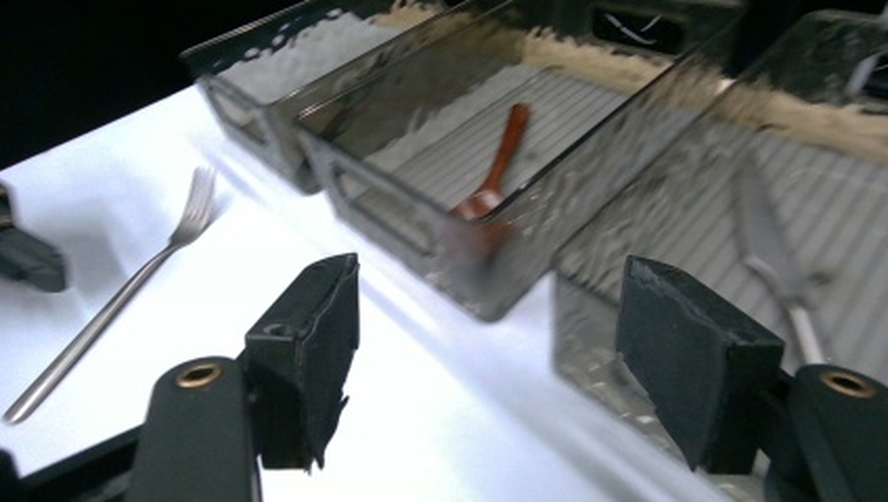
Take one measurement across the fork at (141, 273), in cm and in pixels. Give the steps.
Actual size ~ 19.0 cm
Edges: (35, 411), (215, 180)
Size in the image = sqrt((215 - 35)**2 + (411 - 180)**2) = 293 px
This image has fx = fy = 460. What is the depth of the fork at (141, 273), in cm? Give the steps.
Distance from the camera = focal length * actual size / size in the image = 460 * 19.0 / 293 = 29.8 cm
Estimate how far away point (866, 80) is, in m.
0.270
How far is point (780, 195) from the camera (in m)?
0.271
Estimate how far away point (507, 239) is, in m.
0.208
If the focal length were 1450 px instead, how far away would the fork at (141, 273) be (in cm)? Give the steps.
Distance from the camera = focal length * actual size / size in the image = 1450 * 19.0 / 293 = 94.0 cm
